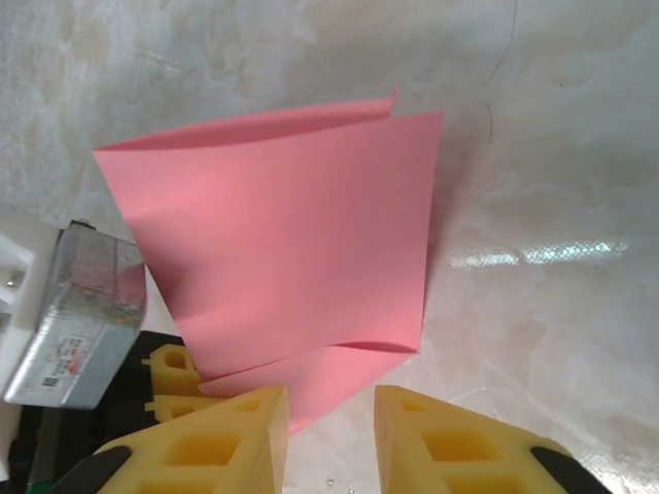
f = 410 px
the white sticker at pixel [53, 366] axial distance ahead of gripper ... 0.01 m.
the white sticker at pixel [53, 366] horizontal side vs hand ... Left.
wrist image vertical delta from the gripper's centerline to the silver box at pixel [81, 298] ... 0.02 m up.
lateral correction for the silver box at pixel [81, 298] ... Left.
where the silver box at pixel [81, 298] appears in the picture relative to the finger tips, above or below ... Above.
